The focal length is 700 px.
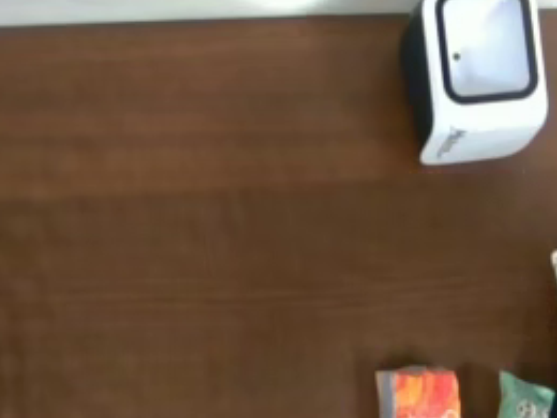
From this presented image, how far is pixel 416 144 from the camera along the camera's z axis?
0.575 meters

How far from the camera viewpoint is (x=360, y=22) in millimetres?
611

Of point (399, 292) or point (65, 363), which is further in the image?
point (399, 292)

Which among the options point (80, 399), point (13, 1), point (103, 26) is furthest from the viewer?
point (103, 26)

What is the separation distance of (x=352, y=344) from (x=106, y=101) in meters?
0.269

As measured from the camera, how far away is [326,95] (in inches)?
22.98

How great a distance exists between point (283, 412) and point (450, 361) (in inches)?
5.11

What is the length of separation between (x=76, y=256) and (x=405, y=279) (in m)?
0.250

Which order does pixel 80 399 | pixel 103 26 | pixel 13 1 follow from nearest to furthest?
pixel 80 399 → pixel 13 1 → pixel 103 26

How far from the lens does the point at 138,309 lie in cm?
50.5

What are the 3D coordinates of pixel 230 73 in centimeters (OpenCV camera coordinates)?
(-4.1, -11.2, 57.6)

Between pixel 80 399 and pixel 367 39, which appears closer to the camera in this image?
pixel 80 399

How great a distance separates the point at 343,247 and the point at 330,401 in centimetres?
11.5

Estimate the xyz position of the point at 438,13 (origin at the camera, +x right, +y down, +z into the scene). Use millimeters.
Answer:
(116, -144, 521)

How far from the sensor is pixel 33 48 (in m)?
0.557

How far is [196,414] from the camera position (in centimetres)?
48.9

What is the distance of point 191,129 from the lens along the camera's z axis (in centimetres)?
55.6

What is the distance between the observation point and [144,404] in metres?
0.485

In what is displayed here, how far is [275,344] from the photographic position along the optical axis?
1.683ft

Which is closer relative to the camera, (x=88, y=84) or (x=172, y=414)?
(x=172, y=414)

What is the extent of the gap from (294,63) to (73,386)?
1.026 feet

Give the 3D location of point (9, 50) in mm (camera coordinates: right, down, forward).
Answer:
(-223, -131, 553)

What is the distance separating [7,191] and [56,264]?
7.0cm
